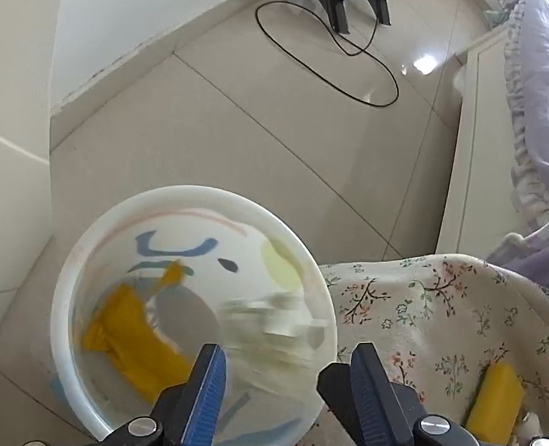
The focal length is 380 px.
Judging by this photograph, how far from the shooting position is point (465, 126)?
104.4 cm

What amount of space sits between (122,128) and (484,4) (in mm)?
2926

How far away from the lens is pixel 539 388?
0.331m

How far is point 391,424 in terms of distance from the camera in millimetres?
71

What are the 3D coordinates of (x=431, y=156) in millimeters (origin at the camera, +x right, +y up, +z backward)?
(445, 198, -1012)

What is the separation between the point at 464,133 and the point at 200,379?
1.139 meters

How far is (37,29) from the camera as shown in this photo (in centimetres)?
14.5

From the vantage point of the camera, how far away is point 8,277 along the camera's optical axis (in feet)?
1.108

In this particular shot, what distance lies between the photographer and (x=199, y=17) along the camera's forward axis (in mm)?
638

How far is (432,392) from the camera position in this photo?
0.282 metres

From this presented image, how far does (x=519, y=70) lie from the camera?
2.638 ft

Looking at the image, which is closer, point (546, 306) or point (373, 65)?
point (546, 306)

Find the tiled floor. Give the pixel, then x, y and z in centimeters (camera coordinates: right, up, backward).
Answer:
(240, 119), at (-6.5, 19.6, -70.0)

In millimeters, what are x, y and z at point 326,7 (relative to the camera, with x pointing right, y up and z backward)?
(137, 610, -936)

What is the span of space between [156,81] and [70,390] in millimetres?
588

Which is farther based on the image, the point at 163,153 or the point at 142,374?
the point at 163,153

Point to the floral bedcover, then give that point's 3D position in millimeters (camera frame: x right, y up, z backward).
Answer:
[425, 311], at (131, -75, -304)

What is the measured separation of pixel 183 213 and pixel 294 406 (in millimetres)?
156

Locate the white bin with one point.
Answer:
(129, 237)

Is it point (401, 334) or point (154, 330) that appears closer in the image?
point (401, 334)
